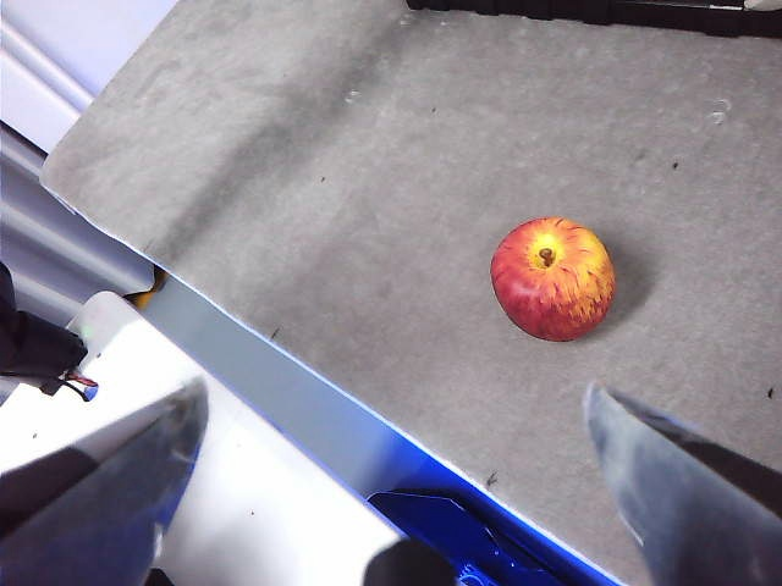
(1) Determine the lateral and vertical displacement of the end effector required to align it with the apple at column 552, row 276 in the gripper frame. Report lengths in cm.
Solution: 8.6 cm right, then 3.2 cm down
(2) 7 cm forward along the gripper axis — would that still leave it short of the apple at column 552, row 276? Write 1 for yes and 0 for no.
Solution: 1
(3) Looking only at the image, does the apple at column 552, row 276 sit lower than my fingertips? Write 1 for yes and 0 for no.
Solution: 0
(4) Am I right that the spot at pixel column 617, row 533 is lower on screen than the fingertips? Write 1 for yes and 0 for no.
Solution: 1
